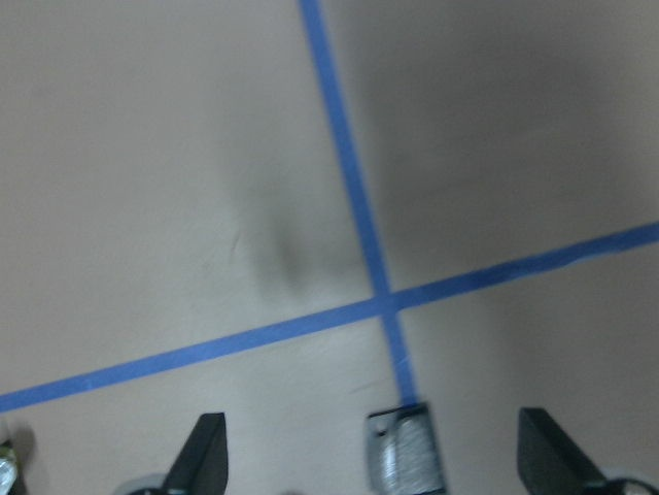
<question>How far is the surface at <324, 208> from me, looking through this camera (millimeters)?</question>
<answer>250 mm</answer>
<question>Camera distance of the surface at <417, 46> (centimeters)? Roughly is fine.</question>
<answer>24 cm</answer>
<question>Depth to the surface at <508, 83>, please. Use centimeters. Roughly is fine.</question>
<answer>24 cm</answer>
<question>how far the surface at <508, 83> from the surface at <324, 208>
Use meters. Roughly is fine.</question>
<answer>0.11 m</answer>
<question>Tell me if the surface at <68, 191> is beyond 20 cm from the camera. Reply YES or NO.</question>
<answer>YES</answer>
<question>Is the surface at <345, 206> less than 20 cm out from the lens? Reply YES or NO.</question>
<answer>NO</answer>
